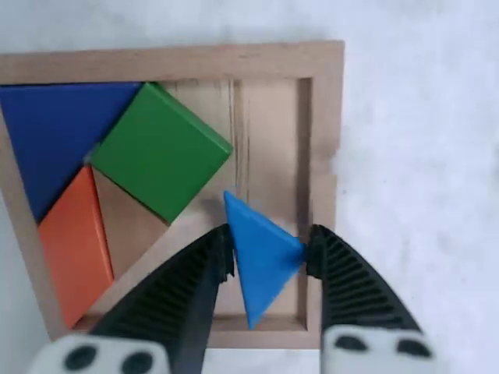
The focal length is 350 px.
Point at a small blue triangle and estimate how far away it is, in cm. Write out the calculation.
Position in the image: (261, 257)
Edges: (237, 261), (304, 247)
Apparent span = √((304 - 237)² + (261 - 247)²) = 68 px
True span ≈ 2.3 cm
Distance = focal length × true span / apparent span = 350 × 2.3 / 68 = 11.8 cm
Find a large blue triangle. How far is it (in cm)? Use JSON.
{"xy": [54, 125], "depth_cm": 12.0}
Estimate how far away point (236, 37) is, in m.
0.115
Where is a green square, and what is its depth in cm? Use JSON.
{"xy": [160, 152], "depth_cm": 11.9}
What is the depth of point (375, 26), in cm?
11.3
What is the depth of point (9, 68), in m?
0.114
